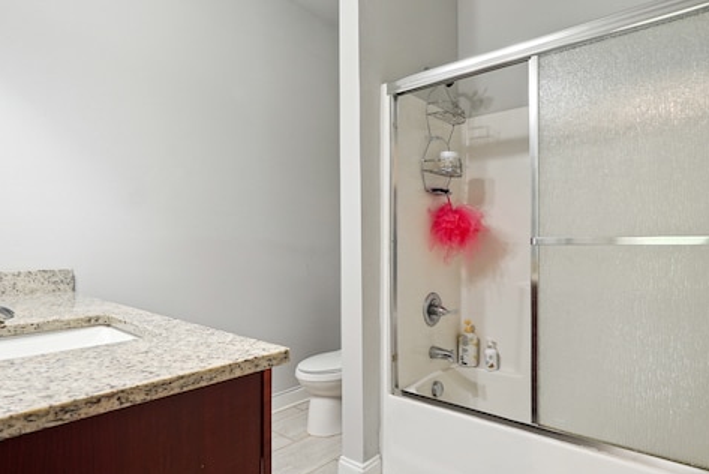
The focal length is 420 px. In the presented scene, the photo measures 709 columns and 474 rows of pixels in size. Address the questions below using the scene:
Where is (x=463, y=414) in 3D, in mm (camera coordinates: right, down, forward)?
(427, 690, 1581)

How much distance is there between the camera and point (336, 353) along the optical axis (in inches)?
102

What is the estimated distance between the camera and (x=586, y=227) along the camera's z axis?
4.84 feet

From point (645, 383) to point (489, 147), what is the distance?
1.41 m

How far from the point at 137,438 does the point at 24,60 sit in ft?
5.92

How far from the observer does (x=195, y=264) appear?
231cm

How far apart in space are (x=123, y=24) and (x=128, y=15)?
54 millimetres

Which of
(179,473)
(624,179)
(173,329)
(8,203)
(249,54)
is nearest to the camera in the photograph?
(179,473)

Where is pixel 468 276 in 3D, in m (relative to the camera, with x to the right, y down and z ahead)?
(0.65, 0.23, 2.36)

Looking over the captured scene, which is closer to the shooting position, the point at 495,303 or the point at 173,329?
the point at 173,329

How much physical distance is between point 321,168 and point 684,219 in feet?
7.10

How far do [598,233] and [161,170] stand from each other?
78.5 inches

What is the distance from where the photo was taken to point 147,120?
2.16 metres

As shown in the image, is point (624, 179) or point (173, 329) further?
point (624, 179)

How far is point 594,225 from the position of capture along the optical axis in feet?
4.81

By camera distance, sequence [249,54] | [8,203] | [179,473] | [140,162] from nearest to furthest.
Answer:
[179,473] < [8,203] < [140,162] < [249,54]

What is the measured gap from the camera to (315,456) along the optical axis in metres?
2.06

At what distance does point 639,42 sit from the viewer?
53.9 inches

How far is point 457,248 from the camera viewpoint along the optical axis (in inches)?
88.9

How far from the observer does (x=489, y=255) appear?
2.30 meters

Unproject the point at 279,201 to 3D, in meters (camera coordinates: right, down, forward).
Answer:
(-0.46, -0.21, 2.72)

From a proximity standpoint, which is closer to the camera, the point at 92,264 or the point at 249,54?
the point at 92,264

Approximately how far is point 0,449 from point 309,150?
98.7 inches
